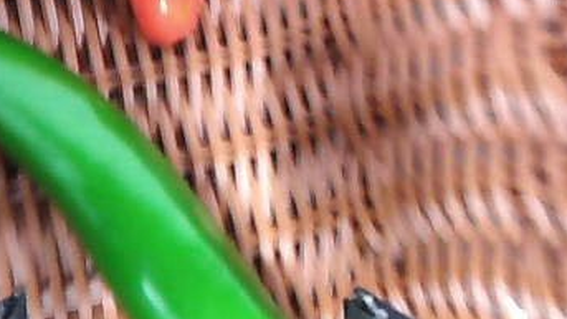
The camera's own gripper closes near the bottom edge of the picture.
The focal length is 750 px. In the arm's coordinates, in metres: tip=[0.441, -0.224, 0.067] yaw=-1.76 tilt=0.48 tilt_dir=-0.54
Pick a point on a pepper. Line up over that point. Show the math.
Pepper: pixel (129, 247)
Where the gripper would land: (181, 311)
Error right in the picture ≈ -0.009 m
Error up in the picture ≈ 0.011 m
Picture right, in the arm's axes = (cos(yaw), sin(yaw)) = (cos(-1.76), sin(-1.76)) = (-0.188, -0.982)
Picture up, in the arm's axes = (-sin(yaw), cos(yaw)) = (0.982, -0.188)
Move = error right · picture right + error up · picture up = -0.009 · (-0.188, -0.982) + 0.011 · (0.982, -0.188) = (0.012, 0.007) m
New position = tip + move = (0.441, -0.224) + (0.012, 0.007) = (0.453, -0.217) m
Distance to move = √(0.012² + 0.007²) = 0.014 m
Already lined up (within 0.02 m)? 0.014 < 0.02, so yes
